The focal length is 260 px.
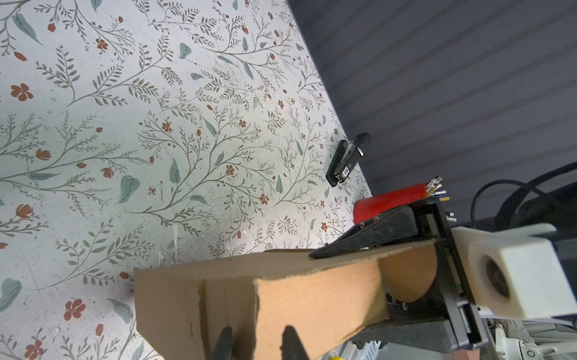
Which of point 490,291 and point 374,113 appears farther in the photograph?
point 374,113

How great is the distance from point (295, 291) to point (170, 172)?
24.4cm

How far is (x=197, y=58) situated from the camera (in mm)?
398

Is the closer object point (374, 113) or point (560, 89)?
point (560, 89)

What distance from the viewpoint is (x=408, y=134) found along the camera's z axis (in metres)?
0.706

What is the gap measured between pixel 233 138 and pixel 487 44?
54.2cm

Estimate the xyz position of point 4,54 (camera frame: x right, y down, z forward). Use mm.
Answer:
(-270, -112, 217)

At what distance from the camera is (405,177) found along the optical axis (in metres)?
0.741

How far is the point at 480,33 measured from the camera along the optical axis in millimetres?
580

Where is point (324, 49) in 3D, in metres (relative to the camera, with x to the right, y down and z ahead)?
(0.094, -0.334, 0.744)

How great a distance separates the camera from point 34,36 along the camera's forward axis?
9.45 inches

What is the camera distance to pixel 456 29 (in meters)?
0.596

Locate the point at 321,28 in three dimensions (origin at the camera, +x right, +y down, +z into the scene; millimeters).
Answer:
(84, -380, 732)

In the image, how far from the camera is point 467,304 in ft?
0.627

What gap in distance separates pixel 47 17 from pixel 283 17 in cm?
49.7

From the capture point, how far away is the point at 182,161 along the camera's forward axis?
1.073ft

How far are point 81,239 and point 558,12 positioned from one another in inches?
31.17

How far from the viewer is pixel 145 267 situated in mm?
257

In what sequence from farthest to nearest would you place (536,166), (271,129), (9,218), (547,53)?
(536,166), (547,53), (271,129), (9,218)

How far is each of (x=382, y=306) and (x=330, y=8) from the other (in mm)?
715

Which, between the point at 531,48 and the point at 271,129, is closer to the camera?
the point at 271,129

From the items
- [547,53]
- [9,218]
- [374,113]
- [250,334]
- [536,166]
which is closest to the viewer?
[250,334]

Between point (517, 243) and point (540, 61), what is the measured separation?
1.969 feet
